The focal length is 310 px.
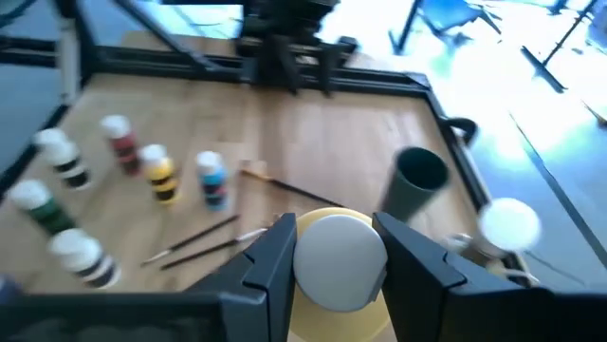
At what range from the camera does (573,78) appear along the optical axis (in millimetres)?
2684

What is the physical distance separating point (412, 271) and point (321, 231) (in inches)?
1.05

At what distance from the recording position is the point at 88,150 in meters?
0.501

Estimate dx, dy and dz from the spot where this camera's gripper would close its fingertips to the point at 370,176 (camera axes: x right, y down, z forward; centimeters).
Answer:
(9.7, -0.9, 43.6)

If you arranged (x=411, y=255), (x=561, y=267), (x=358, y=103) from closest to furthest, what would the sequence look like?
(x=411, y=255) < (x=358, y=103) < (x=561, y=267)

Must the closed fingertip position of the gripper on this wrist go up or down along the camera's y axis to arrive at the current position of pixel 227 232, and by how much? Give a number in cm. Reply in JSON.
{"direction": "down", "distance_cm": 7.0}

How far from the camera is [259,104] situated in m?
0.630

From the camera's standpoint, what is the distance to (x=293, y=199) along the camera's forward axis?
1.616 feet

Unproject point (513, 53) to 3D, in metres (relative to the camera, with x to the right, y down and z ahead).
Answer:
(1.920, -1.100, 2.866)

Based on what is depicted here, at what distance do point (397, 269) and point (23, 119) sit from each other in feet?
2.297

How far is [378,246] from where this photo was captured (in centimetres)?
8.8

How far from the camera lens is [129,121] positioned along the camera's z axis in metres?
0.555

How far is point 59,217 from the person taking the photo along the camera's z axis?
0.370m

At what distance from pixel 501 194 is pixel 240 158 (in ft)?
5.470

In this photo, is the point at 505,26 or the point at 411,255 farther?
the point at 505,26

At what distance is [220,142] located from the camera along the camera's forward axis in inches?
21.74

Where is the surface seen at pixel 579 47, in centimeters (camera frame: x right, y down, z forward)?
(267.8, -122.3, 301.8)

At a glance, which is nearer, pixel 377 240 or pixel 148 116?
pixel 377 240

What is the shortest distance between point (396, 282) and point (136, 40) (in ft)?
2.693

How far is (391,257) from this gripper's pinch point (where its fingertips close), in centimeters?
2.8

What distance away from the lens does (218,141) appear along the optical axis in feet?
1.809

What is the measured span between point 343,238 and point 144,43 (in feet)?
2.581

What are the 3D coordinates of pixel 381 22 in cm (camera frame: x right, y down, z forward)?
(67.8, -139.4, 287.7)

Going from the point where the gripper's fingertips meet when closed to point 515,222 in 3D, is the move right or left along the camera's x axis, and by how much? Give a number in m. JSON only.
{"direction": "right", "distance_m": 0.216}

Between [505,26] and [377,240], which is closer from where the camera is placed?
[377,240]

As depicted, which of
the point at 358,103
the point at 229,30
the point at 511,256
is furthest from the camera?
the point at 229,30

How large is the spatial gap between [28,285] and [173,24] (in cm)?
67.3
